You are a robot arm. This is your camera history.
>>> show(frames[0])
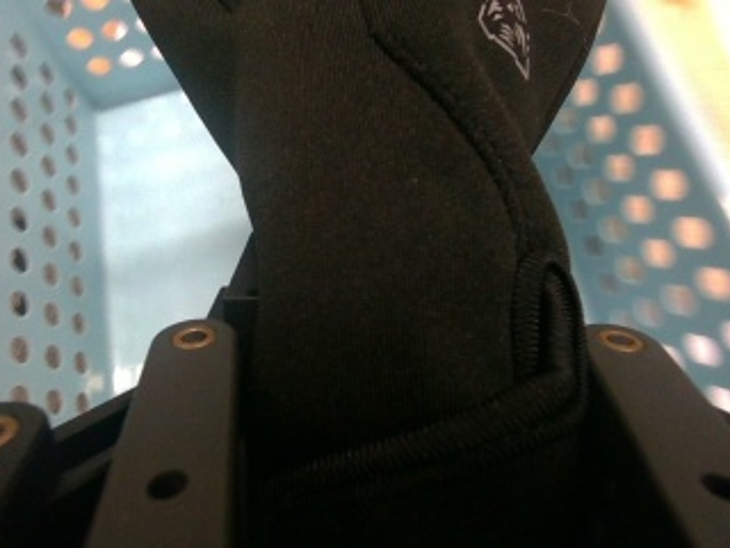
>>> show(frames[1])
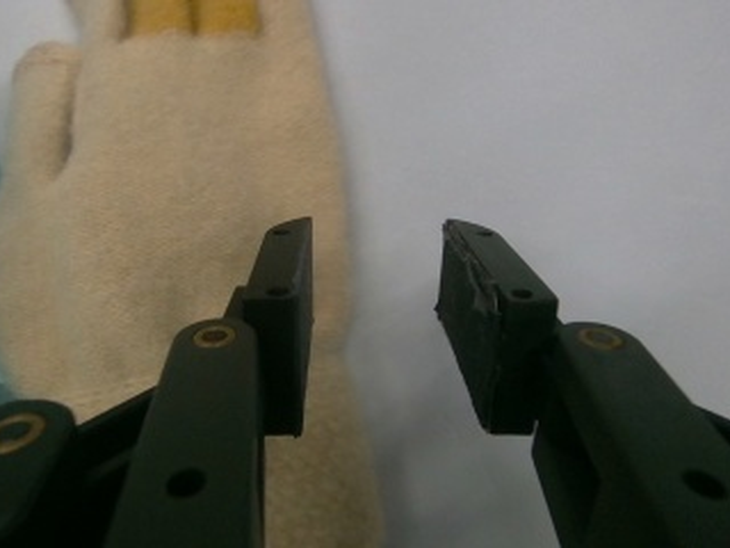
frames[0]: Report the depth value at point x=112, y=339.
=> 19.1 cm
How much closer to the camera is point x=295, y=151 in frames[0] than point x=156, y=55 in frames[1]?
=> 5.8 cm
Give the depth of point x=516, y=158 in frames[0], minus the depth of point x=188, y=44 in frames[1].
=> -6.0 cm
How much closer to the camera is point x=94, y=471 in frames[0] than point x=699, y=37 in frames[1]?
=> 7.8 cm
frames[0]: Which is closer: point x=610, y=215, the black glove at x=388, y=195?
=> The black glove at x=388, y=195
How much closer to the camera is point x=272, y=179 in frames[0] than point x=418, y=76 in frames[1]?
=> 6.6 cm
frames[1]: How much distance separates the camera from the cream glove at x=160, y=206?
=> 11.9 cm
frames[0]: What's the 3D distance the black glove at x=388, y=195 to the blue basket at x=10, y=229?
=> 14.6 cm
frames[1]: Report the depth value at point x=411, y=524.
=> 12.3 cm
